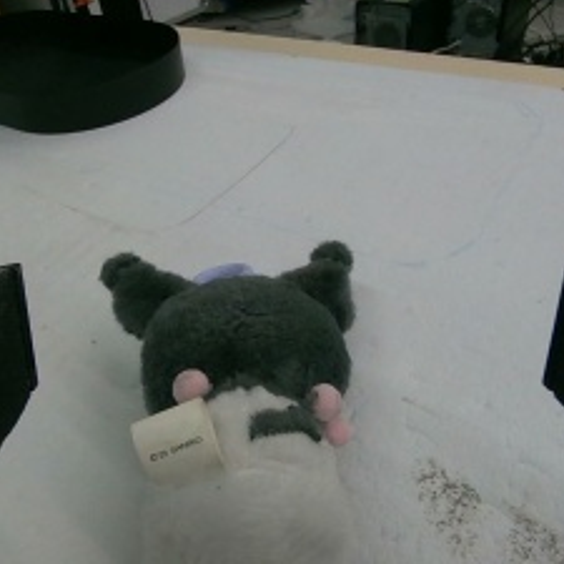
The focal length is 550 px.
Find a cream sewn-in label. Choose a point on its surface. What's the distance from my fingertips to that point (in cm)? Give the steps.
Where the fingertips would meet: at (272, 304), depth ≈ 11.2 cm
Cream sewn-in label: at (174, 434), depth ≈ 12.1 cm
Forward = object depth − fingertip depth = 12.1 − 11.2 = 0.9 cm
Right of the fingertips ≈ -2.1 cm
Down from the fingertips ≈ 3.0 cm
Straight-line distance = √(forward² + right² + down²) = √(0.9² + (-2.1)² + 3.0²) = 3.8 cm
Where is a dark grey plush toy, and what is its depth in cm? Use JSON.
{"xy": [244, 329], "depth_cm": 15.1}
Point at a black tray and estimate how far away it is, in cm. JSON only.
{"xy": [48, 71], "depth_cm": 49.5}
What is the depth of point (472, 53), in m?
1.53
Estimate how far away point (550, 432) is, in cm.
16.8
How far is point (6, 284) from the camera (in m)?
0.08
